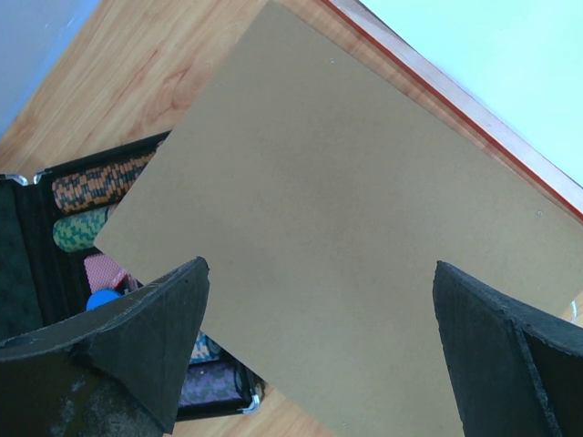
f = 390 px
> How far away from the viewer does the board located at 339,182 sit?
approximately 0.379 meters
> How far is the spot at 241,57 from me, looking through this camera?
approximately 0.394 meters
> What is the distance between the camera and the spot at 497,277?
approximately 0.357 meters
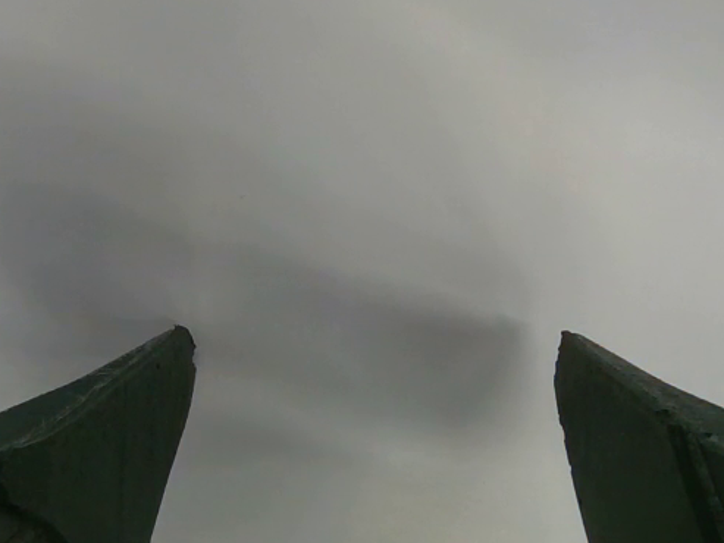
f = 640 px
> How far away from the viewer does the white sheet located at 362,104 sit?
approximately 0.149 meters
> How far is the spot at 316,335 from me, looking through this camera?
approximately 0.156 meters
> What is the distance between the camera and the spot at 298,115?
approximately 0.148 meters
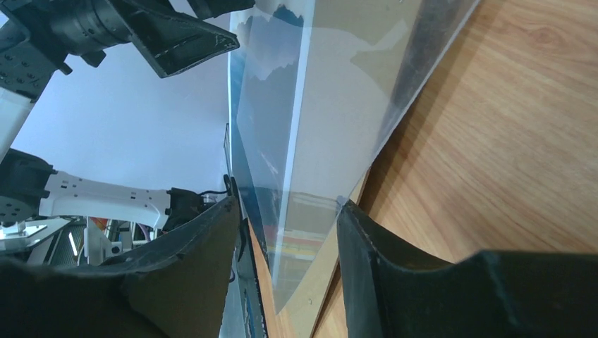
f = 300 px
> How far away from the viewer does the spot at 382,144 sit?
approximately 0.183 meters
> How far is the spot at 84,45 from me, looking through this camera?
approximately 0.318 meters
> What is the distance between the camera and the spot at 282,174?
approximately 0.314 meters
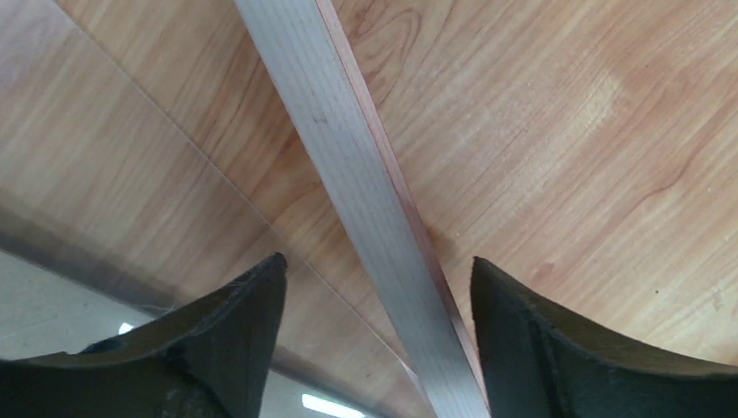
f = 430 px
> How far away from the viewer does the spot at 32,275 sit?
approximately 0.137 meters
> How far is the spot at 224,379 from me, looking through this camera?
approximately 0.089 meters
> What is the distance between the camera and the spot at 305,337?
approximately 0.164 meters
